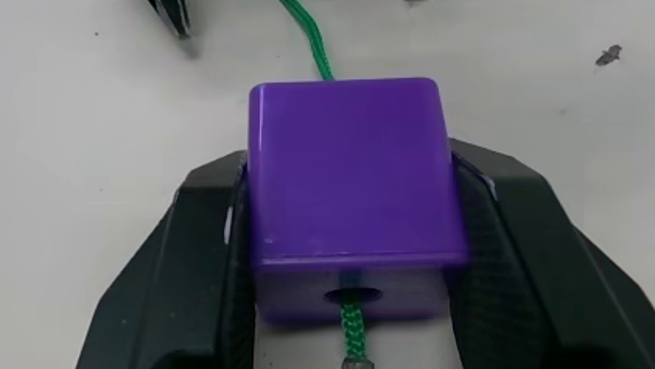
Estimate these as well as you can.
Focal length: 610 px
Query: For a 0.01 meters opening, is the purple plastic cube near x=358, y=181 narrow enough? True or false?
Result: False
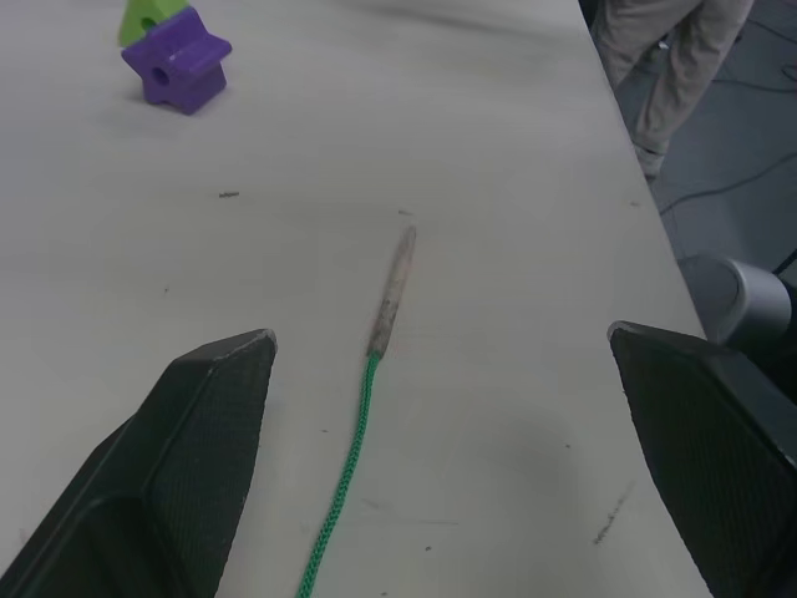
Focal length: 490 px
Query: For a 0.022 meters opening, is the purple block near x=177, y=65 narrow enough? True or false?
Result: False
